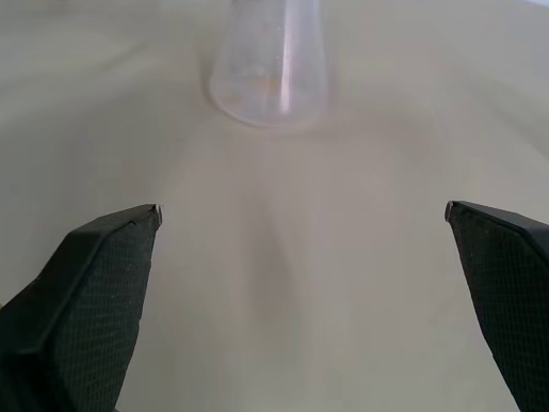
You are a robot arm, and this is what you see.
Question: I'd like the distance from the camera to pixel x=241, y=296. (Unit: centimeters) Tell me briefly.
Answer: Estimated at 20.9 cm.

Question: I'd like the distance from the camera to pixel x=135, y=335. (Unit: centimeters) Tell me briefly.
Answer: Estimated at 8.5 cm.

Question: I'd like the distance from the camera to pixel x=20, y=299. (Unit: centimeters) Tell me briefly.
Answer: Estimated at 6.2 cm.

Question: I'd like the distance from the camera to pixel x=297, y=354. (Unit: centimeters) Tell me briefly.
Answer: Estimated at 18.9 cm.

